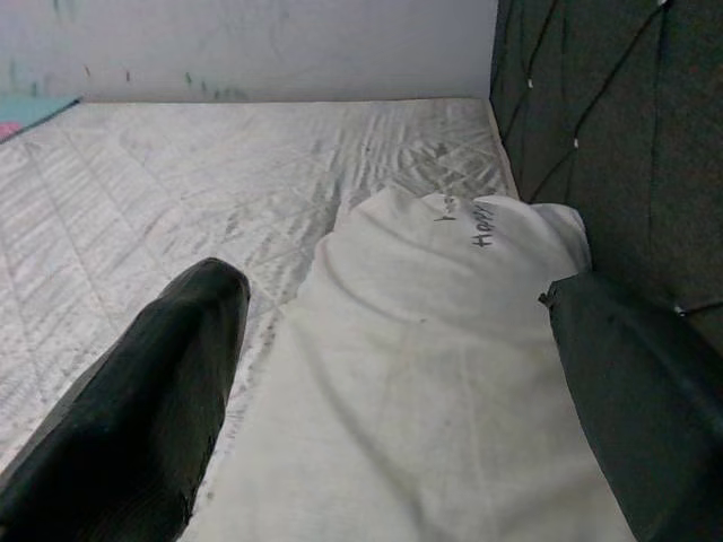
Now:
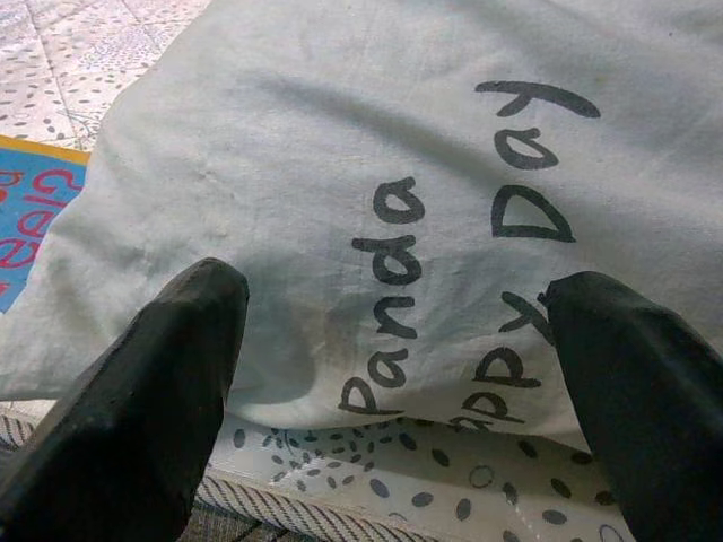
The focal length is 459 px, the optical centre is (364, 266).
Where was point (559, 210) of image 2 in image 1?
out of view
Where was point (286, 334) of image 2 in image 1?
out of view
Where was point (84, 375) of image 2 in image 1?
on the gripper
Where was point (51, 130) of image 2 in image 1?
out of view
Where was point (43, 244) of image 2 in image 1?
out of view
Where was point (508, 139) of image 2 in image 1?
out of view
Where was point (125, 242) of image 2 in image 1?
out of view
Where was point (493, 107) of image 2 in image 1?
out of view
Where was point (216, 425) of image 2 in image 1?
on the gripper
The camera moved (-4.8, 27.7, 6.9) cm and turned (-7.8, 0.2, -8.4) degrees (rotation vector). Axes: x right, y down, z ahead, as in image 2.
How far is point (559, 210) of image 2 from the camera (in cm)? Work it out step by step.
Match in image 1: out of view, so can't triangulate
Estimated depth ≈ 12.5 cm
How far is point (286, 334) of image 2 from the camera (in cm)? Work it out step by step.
Match in image 1: out of view, so can't triangulate
Estimated depth ≈ 16.3 cm
